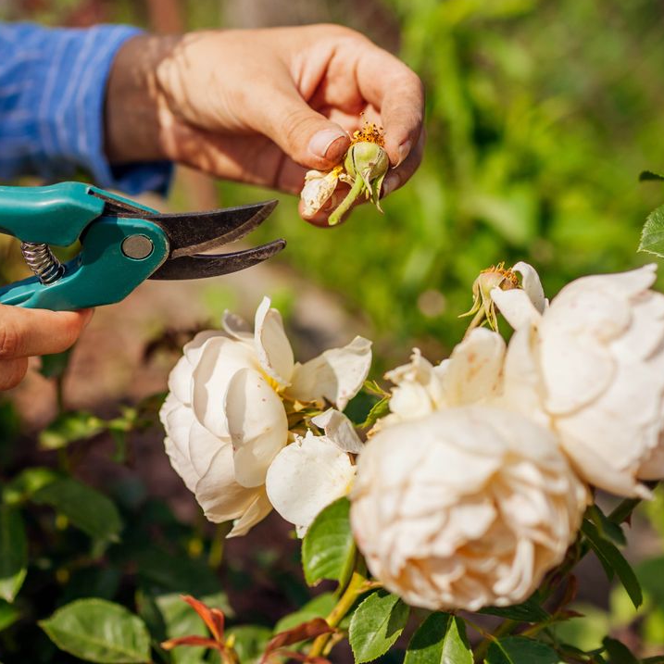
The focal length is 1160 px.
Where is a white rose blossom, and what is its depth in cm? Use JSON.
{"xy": [249, 413], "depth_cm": 34.1}
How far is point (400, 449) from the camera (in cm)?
28.3
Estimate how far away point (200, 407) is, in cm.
34.6
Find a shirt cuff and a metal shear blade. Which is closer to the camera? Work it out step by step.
Shirt cuff: pixel (91, 112), depth ≈ 55.1 cm
Metal shear blade: pixel (209, 239), depth ≈ 41.8 cm
Comparison: 41.8 < 55.1
Closer to the camera: metal shear blade
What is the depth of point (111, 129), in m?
0.562
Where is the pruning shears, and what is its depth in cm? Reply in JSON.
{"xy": [98, 235], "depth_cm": 40.7}
